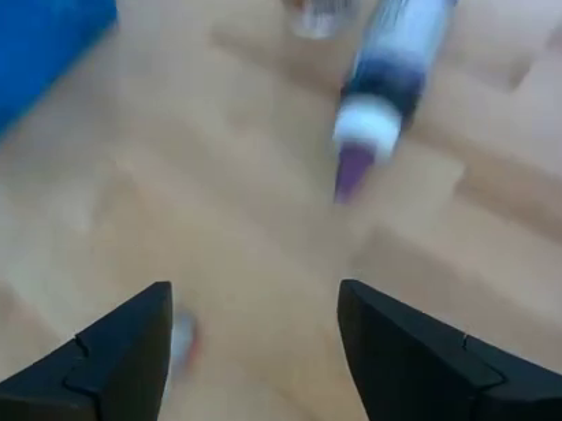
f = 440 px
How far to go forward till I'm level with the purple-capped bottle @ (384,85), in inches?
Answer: 4.0 in
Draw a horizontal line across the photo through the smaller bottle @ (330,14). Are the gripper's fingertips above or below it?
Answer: below
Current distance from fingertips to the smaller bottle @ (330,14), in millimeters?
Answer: 181 mm
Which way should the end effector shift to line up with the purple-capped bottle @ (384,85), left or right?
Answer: right
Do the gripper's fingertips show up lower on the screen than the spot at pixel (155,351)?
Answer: no
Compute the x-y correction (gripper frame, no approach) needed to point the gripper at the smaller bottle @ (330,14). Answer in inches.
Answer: right by 1.7 in and up by 3.2 in
